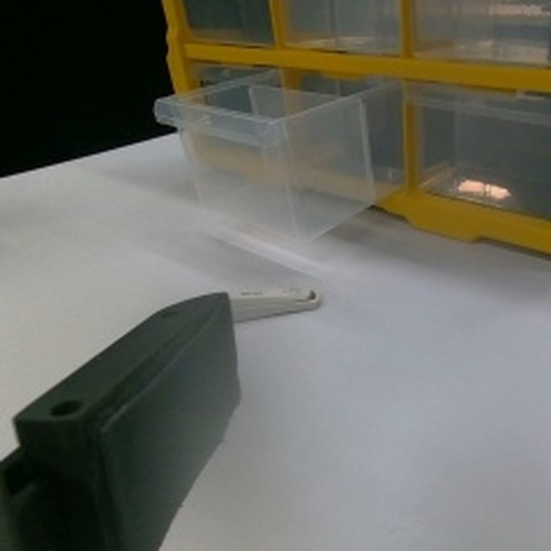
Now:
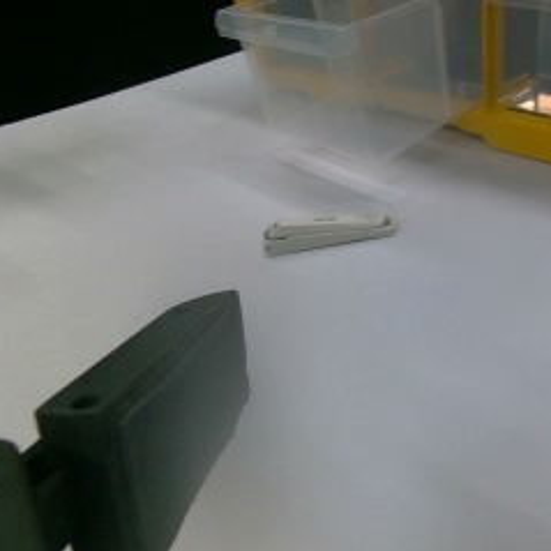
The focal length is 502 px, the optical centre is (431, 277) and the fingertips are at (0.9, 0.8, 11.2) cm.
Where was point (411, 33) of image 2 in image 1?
[337, 126]
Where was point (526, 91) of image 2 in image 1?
[445, 177]
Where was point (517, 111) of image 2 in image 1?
[435, 195]
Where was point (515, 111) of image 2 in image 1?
[432, 195]
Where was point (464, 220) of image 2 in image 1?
[386, 293]
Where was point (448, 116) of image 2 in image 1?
[373, 198]
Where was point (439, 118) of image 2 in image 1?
[365, 200]
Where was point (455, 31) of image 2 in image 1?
[379, 125]
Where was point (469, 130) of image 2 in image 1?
[392, 211]
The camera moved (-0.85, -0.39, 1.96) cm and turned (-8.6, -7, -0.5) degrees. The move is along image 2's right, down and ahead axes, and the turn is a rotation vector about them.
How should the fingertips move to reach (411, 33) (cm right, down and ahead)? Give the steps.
Match in image 1: (337, 126)
Lens distortion: small
Without the rotation = (337, 126) rotated by (8.6, 7, 0.5) degrees = (398, 42)
Disparity in x = 398 − 411 = -13 px
Pixels from centre = 398 − 431 = -33 px
Depth = (focal length × move right − pixels from centre × move ahead) / disparity = (502 × (-0.85) − (-33) × 1.96) / (-13) = (-426.7 − (-64.68)) / (-13) = -362.02 / (-13) = 27.8 cm
Right of the camera = (x − centre x) × depth / focal length = (411 − 431) × 27.8 / 502 = -1.1 cm
Down from the camera = (y − centre y) × depth / focal length = (33 − 277) × 27.8 / 502 = -13.5 cm
From the fingertips = (right, down, depth) − fingertips = (-1.1, -13.5, 27.8) − (0.9, 0.8, 11.2) = (-2.0, -14.3, 16.6) cm
Is that point where the fingertips would close? no
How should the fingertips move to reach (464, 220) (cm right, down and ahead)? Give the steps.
Match in image 1: (386, 293)
Lens distortion: small
Without the rotation = (386, 293) rotated by (8.6, 7, 0.5) degrees = (448, 217)
Disparity in x = 448 − 464 = -16 px
Pixels from centre = 448 − 431 = 17 px
Depth = (focal length × move right − pixels from centre × move ahead) / disparity = (502 × (-0.85) − 17 × 1.96) / (-16) = (-426.7 − 33.32) / (-16) = -460.02 / (-16) = 28.8 cm
Right of the camera = (x − centre x) × depth / focal length = (464 − 431) × 28.8 / 502 = 1.9 cm
Down from the camera = (y − centre y) × depth / focal length = (220 − 277) × 28.8 / 502 = -3.3 cm
From the fingertips = (right, down, depth) − fingertips = (1.9, -3.3, 28.8) − (0.9, 0.8, 11.2) = (1.0, -4.1, 17.6) cm
Is that point where the fingertips would close? no
